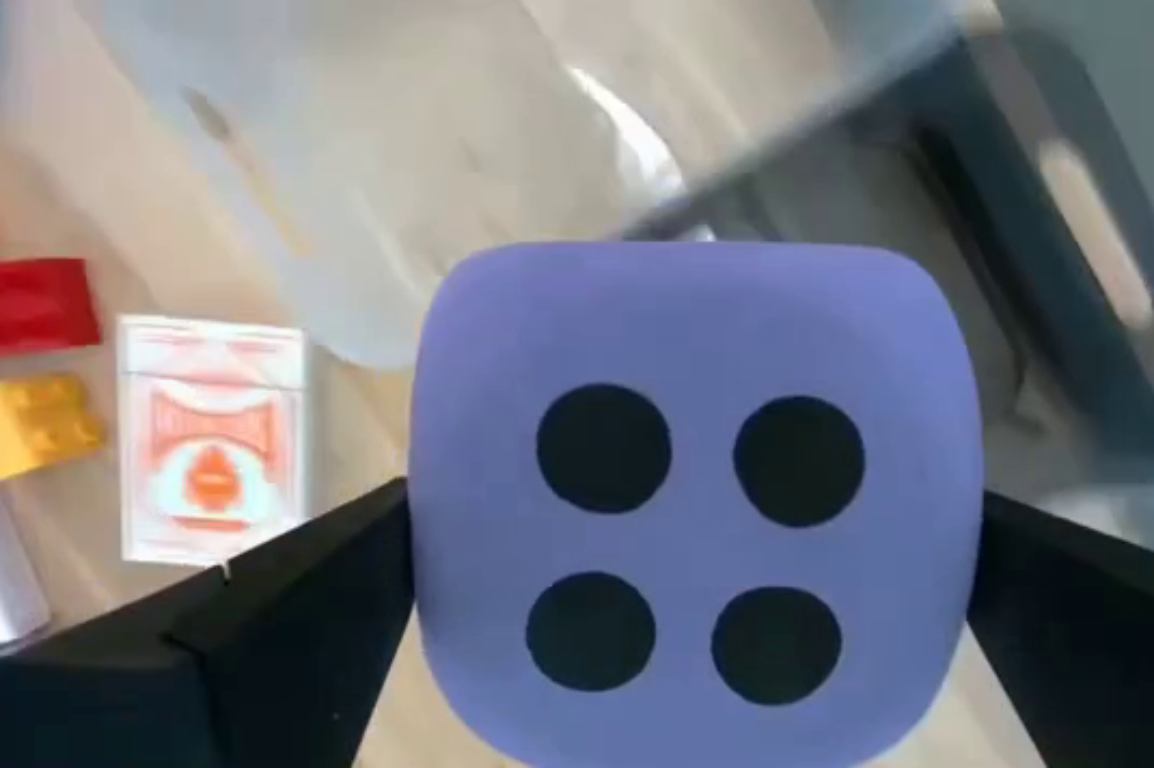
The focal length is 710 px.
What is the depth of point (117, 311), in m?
0.266
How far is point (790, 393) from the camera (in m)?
0.087
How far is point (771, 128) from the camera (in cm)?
25.1
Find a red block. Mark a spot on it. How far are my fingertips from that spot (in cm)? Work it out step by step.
Where the fingertips would meet: at (689, 512), depth ≈ 10.9 cm
Red block: at (9, 305), depth ≈ 24.5 cm
Ahead = object depth - fingertip depth = 24.5 - 10.9 = 13.6 cm
Right of the fingertips ≈ -22.6 cm
Down from the fingertips ≈ -4.9 cm
Total distance = √(ahead² + right² + down²) = √(13.6² + (-22.6)² + (-4.9)²) = 26.8 cm
